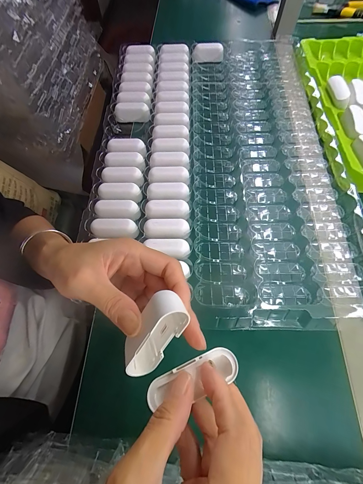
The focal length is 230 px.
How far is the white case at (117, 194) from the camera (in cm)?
34.1
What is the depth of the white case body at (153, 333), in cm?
15.7
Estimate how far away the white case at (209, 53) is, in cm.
49.9
